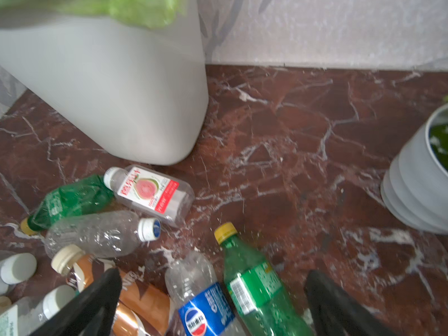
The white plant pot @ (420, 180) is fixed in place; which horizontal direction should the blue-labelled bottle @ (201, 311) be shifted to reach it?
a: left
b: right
b: right
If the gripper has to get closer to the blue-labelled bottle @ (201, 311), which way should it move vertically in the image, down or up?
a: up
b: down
b: down
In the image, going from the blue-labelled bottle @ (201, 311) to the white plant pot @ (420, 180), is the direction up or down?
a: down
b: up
b: up
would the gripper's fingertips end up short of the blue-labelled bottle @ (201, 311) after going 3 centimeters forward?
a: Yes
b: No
a: Yes
